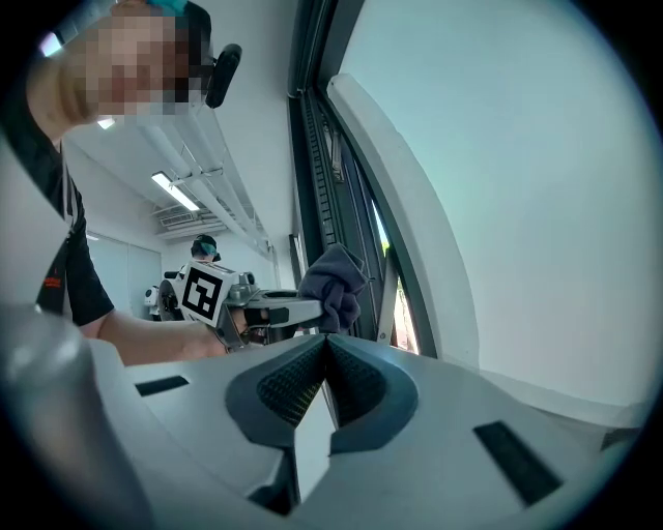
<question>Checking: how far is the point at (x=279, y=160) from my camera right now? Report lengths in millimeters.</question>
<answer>619</answer>
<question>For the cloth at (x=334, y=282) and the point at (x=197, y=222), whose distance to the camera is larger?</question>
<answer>point at (x=197, y=222)</answer>
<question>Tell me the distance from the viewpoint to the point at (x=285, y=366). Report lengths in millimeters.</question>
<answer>67</answer>
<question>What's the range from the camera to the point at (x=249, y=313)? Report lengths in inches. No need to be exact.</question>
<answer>7</answer>
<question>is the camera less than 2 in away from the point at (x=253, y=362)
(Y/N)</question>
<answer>N</answer>
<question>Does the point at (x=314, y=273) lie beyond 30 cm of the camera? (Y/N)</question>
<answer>N</answer>
